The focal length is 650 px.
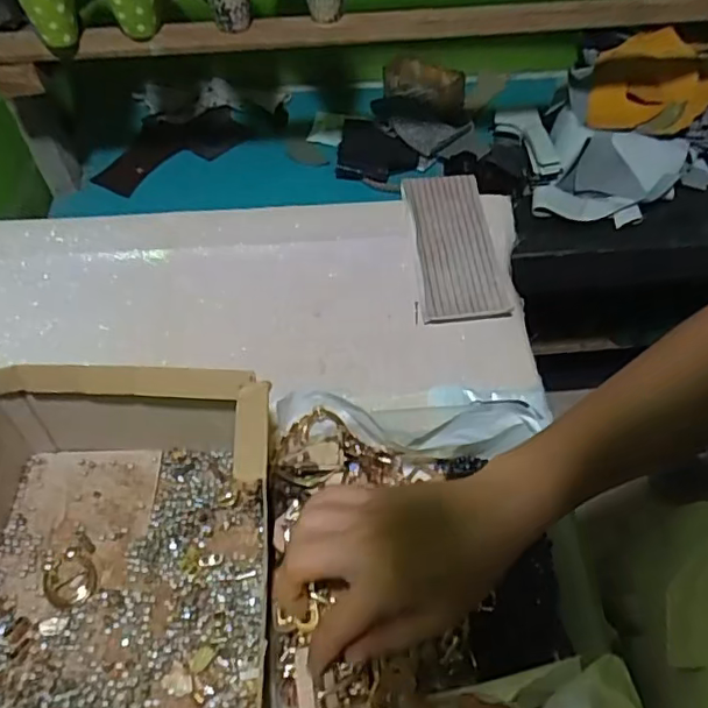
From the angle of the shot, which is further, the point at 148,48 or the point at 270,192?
the point at 270,192

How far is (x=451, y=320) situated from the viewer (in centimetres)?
59.9

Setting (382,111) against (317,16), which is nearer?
(317,16)

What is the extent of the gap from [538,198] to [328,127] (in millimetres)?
340

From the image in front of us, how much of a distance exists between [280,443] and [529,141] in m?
0.65

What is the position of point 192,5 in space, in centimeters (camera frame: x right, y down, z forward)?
(-20.2, -43.7, 81.9)

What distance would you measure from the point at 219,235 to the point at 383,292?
177 mm

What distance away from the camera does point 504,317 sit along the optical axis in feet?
1.97

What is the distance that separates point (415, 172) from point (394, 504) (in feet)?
2.14

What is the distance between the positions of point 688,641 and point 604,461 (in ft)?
0.42

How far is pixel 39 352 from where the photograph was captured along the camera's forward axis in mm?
608

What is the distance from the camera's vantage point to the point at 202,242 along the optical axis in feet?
2.14

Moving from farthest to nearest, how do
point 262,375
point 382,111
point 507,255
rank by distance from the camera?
point 382,111 → point 507,255 → point 262,375

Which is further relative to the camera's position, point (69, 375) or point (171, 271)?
point (171, 271)

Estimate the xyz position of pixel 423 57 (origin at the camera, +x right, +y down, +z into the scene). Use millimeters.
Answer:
(105, -449, 979)

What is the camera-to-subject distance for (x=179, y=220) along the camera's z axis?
668 mm

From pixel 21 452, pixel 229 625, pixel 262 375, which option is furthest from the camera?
pixel 262 375

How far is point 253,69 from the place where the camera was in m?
1.02

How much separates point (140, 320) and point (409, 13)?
42.3 cm

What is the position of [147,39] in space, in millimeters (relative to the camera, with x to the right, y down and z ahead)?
(-218, -333, 692)

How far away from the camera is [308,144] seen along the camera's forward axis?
95.9cm

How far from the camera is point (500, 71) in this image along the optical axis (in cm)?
104.0

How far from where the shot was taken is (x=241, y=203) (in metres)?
0.95
